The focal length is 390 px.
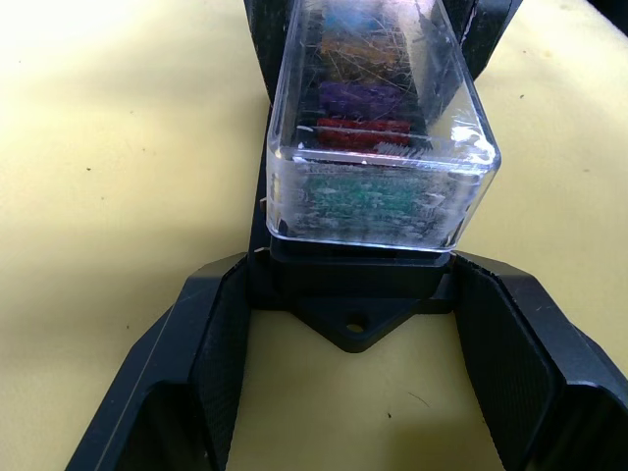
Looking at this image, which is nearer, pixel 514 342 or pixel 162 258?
pixel 514 342

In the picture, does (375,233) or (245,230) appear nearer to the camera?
(375,233)

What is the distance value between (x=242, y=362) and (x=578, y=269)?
0.313ft

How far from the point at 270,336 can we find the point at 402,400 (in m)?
0.034

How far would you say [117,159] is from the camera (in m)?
0.125

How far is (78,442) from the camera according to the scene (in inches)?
3.05

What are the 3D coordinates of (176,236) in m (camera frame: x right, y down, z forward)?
(-0.038, 0.001, 0.107)

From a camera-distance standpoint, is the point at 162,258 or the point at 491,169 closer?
the point at 491,169

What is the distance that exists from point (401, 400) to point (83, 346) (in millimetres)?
75

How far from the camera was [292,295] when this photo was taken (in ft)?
0.285

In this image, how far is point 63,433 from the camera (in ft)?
0.257

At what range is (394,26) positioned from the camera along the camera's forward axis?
94 millimetres

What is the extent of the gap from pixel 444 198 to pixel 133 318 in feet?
0.254

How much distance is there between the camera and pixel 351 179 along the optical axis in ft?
0.230

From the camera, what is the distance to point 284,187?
2.81 inches

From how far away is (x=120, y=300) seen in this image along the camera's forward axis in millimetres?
96

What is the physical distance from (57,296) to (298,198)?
0.070 m

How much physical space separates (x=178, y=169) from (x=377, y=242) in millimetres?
74

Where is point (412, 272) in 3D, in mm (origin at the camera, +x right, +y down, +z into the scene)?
(21, 8, 82)

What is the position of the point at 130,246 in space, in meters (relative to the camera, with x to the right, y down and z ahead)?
(-0.050, 0.003, 0.105)

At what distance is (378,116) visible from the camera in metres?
0.072
